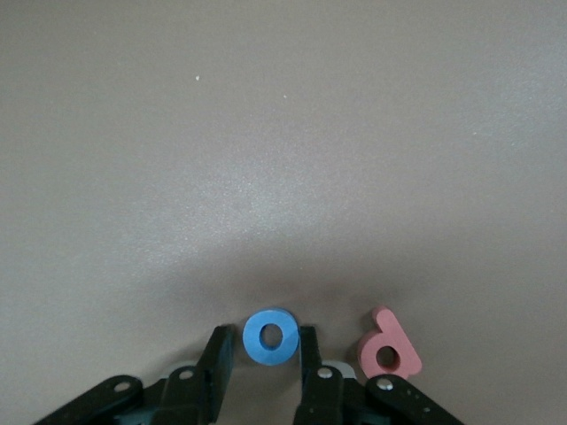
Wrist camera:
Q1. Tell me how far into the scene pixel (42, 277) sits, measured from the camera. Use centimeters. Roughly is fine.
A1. From the look of it, pixel (42, 277) is 16 cm from the camera.

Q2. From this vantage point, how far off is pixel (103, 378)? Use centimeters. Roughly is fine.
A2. Pixel (103, 378) sits 16 cm from the camera.

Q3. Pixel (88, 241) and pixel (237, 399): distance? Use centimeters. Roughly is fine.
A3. The real-world distance between pixel (88, 241) and pixel (237, 399) is approximately 10 cm.

